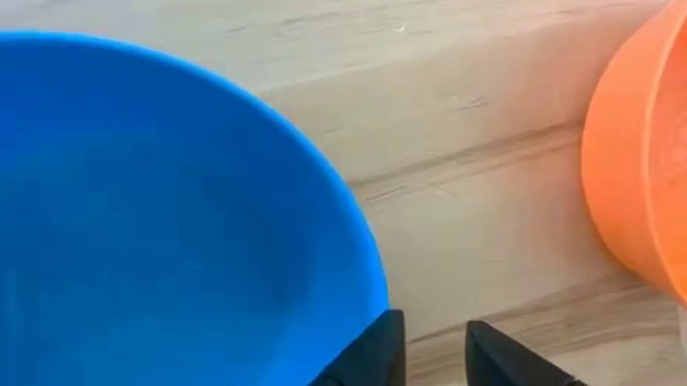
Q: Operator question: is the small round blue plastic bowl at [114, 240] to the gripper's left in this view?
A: Yes
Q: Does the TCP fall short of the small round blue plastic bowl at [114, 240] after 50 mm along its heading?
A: No
